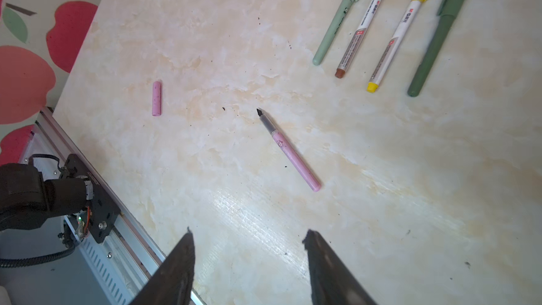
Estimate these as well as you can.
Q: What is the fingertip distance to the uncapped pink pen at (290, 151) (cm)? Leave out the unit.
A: 17
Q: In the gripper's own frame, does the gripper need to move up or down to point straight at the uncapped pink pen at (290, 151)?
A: down
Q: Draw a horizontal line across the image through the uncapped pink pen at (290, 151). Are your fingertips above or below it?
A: below
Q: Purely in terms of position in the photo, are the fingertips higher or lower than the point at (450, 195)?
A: lower
